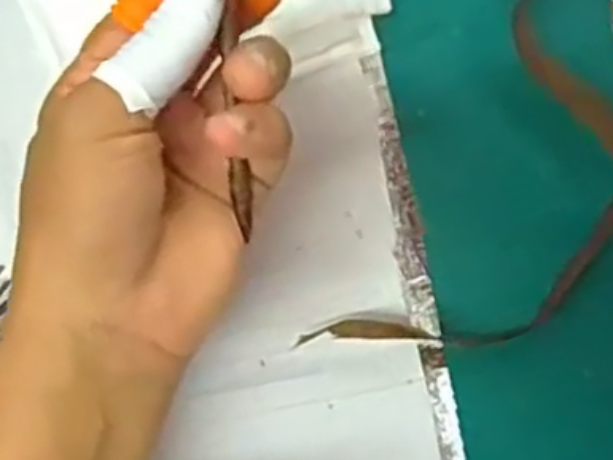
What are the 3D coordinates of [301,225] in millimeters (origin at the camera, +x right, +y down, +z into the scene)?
(-2, -2, 347)

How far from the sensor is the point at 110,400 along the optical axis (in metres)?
0.248

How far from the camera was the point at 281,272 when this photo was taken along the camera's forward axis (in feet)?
1.119

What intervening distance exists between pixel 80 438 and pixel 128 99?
92 mm

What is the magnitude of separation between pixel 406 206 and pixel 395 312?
0.043 m

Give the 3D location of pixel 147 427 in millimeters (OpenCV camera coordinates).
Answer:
(-45, 56, 258)

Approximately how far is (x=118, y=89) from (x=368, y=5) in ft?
0.529

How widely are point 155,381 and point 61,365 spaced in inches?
1.10

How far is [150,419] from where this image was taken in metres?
0.258

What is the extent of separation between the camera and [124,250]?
0.791 ft

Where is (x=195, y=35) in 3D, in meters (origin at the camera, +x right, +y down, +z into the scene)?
(-0.030, -0.052, 0.245)

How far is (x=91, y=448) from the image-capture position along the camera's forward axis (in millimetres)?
247

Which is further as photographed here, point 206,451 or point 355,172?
point 355,172

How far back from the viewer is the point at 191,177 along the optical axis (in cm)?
27.8

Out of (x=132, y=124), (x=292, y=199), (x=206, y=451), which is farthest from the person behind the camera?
(x=292, y=199)

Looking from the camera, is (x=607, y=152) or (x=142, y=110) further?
(x=607, y=152)

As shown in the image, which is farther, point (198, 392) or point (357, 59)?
point (357, 59)

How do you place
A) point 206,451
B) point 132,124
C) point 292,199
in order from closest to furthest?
point 132,124 < point 206,451 < point 292,199

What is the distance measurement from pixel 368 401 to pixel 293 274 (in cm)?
5.4

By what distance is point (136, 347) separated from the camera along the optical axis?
0.819ft

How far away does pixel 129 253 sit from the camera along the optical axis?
0.794ft

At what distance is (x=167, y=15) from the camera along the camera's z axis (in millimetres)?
247

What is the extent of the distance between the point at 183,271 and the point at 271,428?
8.8 centimetres
